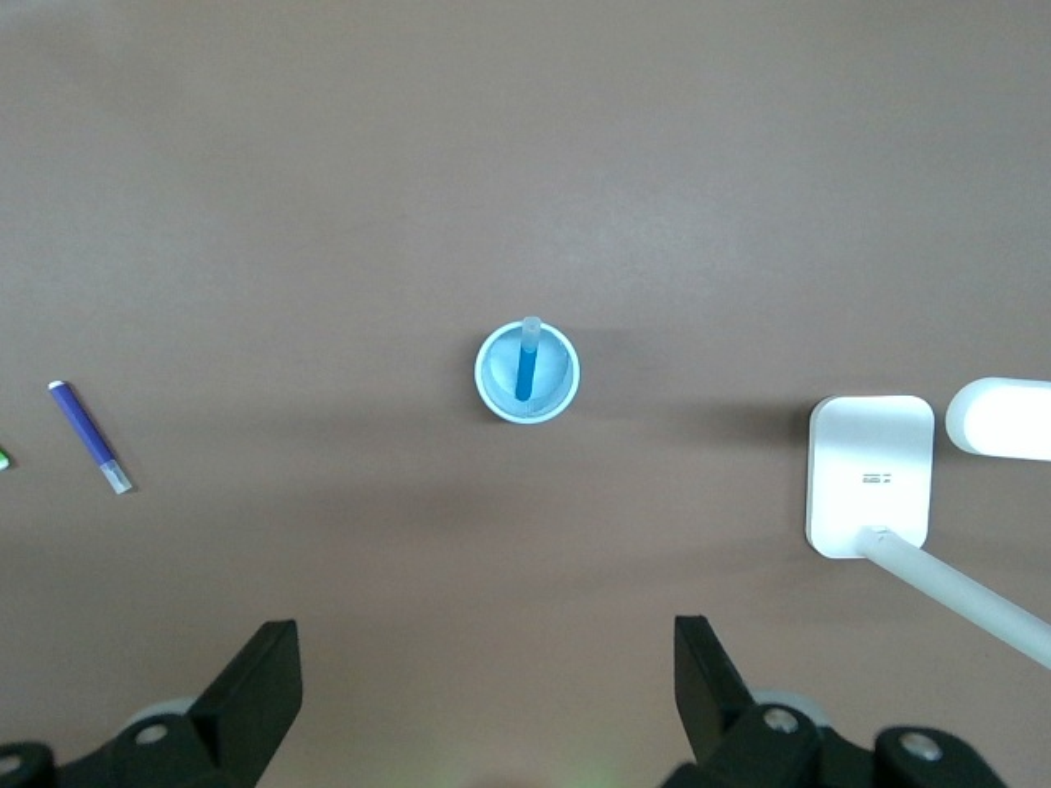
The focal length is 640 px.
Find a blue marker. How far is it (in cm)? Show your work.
Location: (63, 393)
Edges: (55, 381), (125, 492)
Span in the image = √((125 - 55)² + (492 - 381)²) = 131 px
Physical span ≈ 13.4 cm
Depth = focal length × physical span / span in the image = 640 × 13.4 / 131 = 65.5 cm
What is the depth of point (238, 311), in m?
0.643
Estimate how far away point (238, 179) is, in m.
0.626
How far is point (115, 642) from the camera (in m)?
0.695
